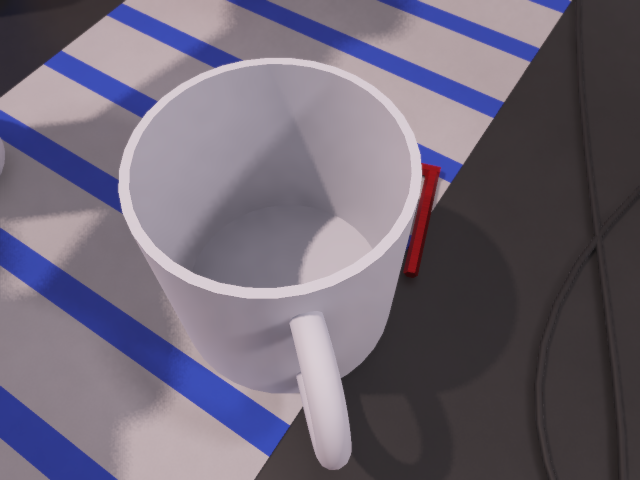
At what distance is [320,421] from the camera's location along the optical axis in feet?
0.48

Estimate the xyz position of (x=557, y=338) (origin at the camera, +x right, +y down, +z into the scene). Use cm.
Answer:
(9.7, 4.0, 23.0)

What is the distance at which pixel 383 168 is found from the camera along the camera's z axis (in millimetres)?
199

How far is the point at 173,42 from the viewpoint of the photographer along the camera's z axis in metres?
0.32

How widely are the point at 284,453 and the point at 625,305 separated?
0.504 feet

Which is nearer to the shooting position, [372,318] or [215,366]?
[372,318]

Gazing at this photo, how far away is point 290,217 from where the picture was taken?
0.26 meters

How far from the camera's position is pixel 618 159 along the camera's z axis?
278 millimetres

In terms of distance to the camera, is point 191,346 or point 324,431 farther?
point 191,346

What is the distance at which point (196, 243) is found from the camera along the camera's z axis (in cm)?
23.8

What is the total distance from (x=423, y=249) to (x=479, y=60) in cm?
12.7

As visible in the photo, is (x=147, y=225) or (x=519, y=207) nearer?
(x=147, y=225)

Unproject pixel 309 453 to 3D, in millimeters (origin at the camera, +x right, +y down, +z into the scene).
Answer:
(-4, 79, 208)

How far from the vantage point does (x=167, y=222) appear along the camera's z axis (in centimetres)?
20.4

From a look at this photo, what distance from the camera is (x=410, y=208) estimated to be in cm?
15.7

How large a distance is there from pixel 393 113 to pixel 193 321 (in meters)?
0.09

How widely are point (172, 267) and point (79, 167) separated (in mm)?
155
